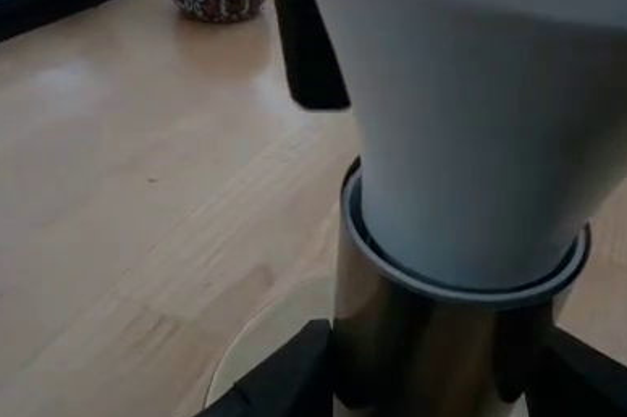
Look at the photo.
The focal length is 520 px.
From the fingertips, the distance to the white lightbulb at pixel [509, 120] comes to 3 inches.
